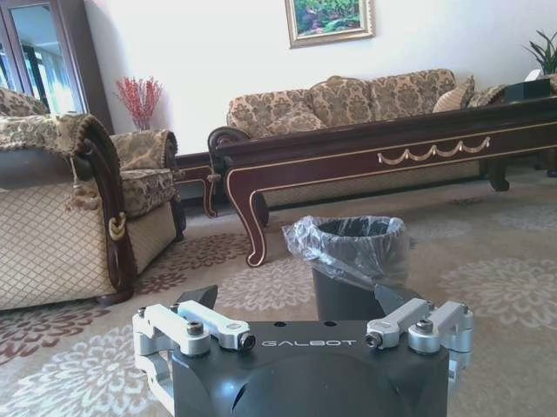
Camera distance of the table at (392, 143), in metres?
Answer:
1.35
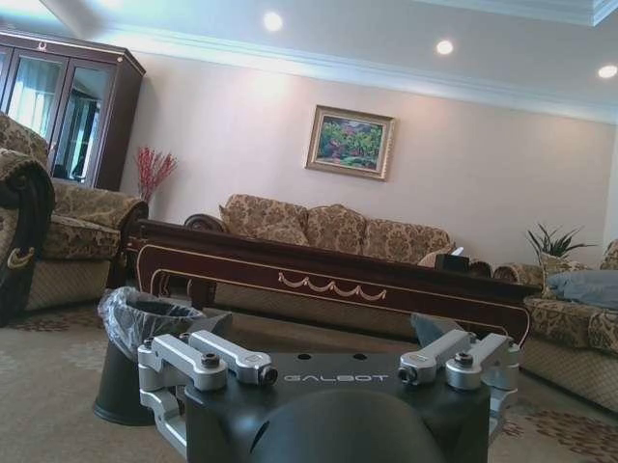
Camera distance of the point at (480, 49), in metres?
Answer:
3.30
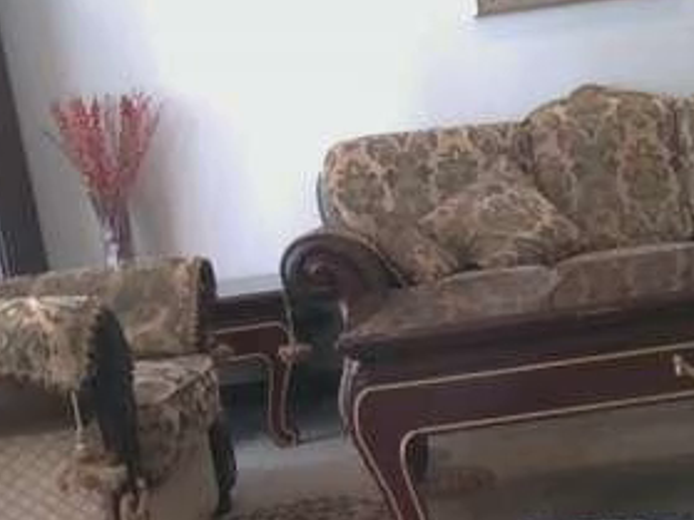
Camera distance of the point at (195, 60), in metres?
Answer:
3.91
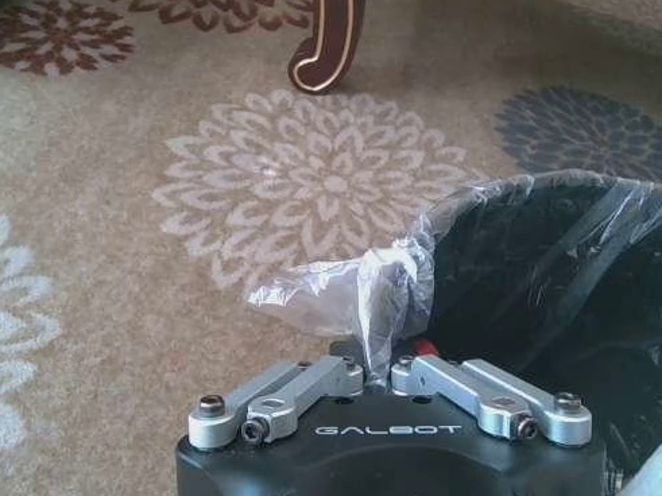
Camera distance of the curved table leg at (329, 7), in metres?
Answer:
0.73
